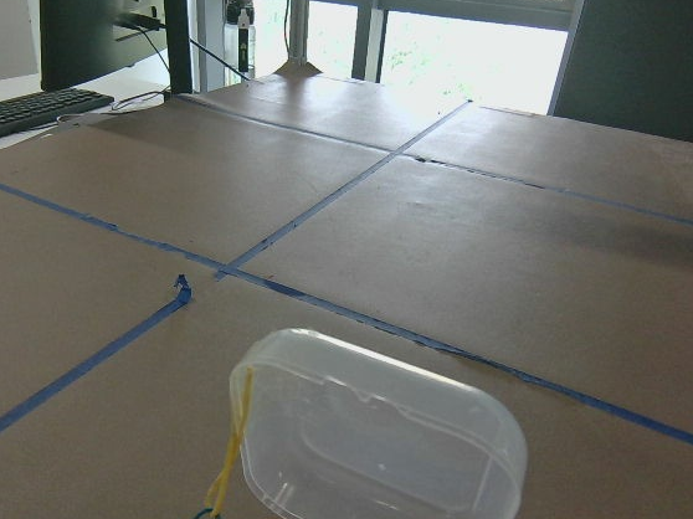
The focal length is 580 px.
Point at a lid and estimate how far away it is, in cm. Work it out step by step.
Pixel: (404, 440)
Edges: (248, 424), (513, 517)
Size in the image = √((513 - 248)² + (517 - 424)²) = 281 px
True size ≈ 11.6 cm
Distance = focal length × true size / size in the image = 580 × 11.6 / 281 = 23.9 cm
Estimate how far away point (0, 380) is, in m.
0.365
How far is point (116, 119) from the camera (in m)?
0.862
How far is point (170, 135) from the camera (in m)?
0.813
